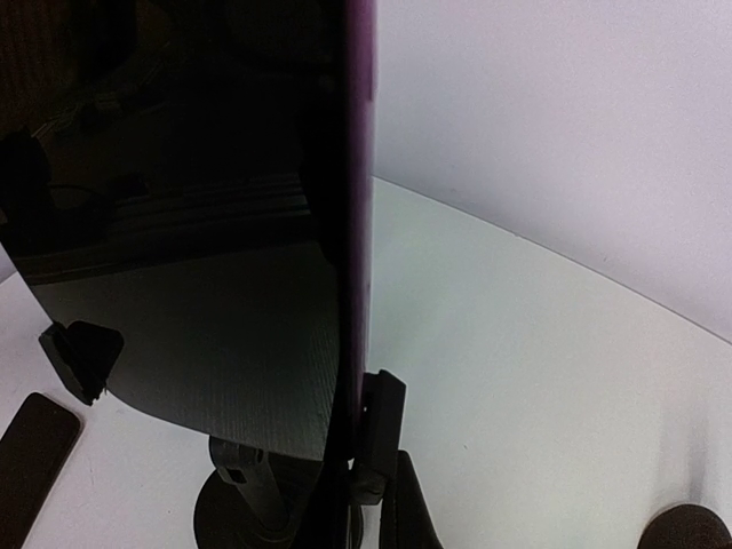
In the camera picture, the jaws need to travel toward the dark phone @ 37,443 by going down.
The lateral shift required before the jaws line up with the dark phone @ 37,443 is 26.4 cm left.
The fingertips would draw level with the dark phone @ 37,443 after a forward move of 8.6 cm.
